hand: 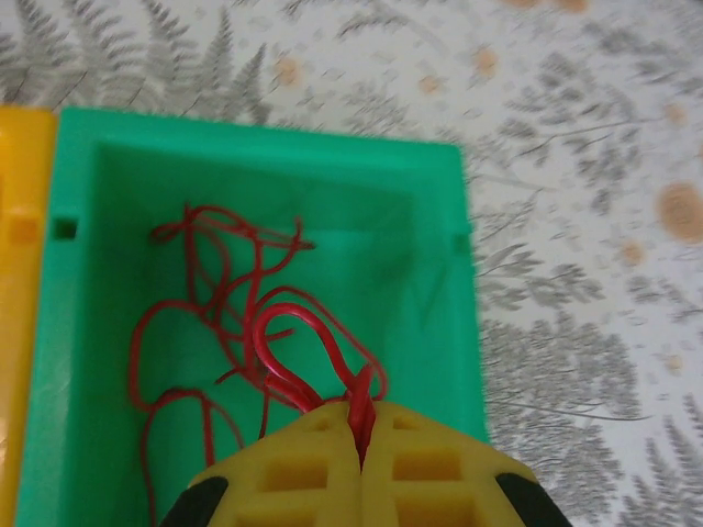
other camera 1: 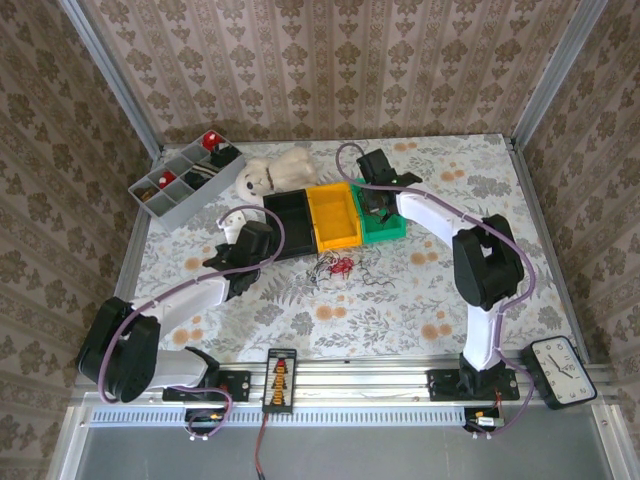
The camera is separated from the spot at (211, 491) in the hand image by 6.1cm.
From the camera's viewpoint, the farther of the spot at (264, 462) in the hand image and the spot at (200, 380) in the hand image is the spot at (200, 380) in the hand image.
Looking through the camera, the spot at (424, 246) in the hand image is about 15.0cm away.
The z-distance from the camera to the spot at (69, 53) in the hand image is 19.5cm.
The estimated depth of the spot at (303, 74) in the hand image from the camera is 22.1cm.
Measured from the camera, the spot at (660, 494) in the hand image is 22.3cm away.
